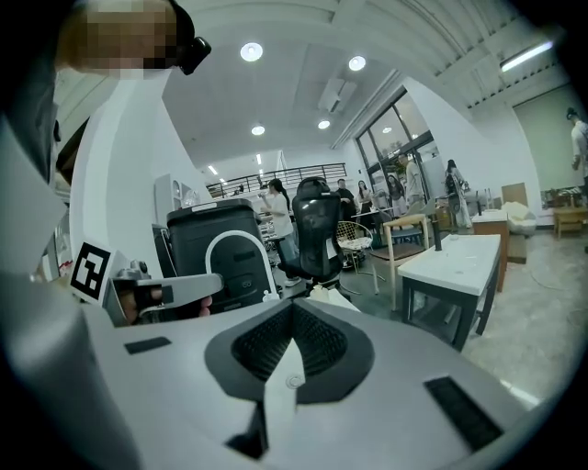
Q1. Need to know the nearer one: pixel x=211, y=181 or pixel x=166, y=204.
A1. pixel x=166, y=204

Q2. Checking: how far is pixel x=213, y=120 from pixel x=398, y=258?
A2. approx. 6.23 m

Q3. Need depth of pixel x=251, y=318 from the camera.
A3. approx. 0.07 m

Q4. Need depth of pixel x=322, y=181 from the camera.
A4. approx. 1.02 m

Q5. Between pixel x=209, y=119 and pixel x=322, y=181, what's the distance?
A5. approx. 5.46 m

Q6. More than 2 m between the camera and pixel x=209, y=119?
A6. yes

